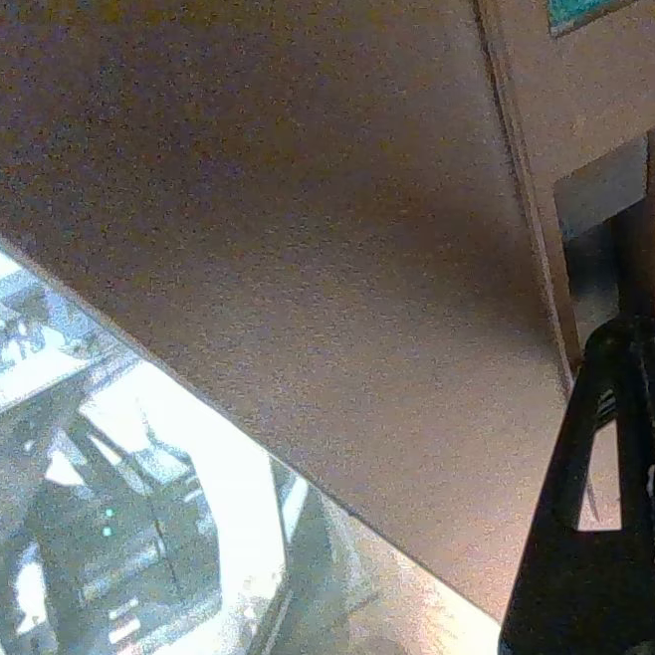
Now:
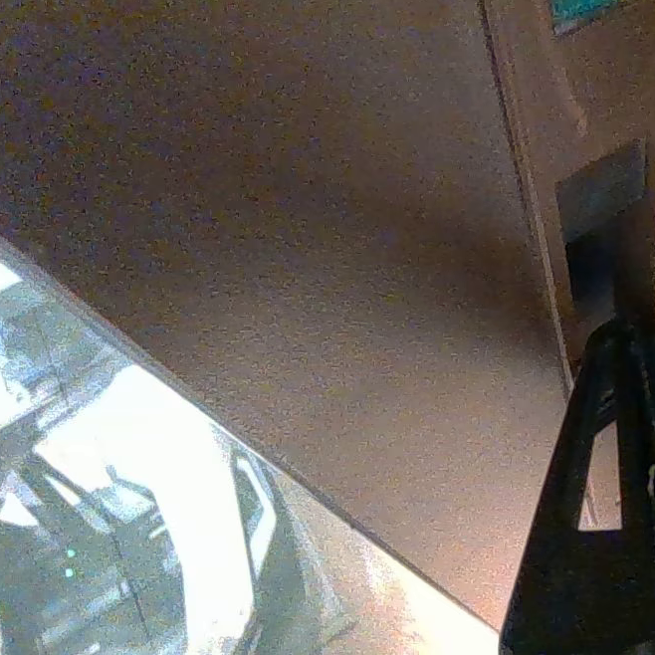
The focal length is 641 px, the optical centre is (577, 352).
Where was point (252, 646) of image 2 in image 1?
[283, 606]
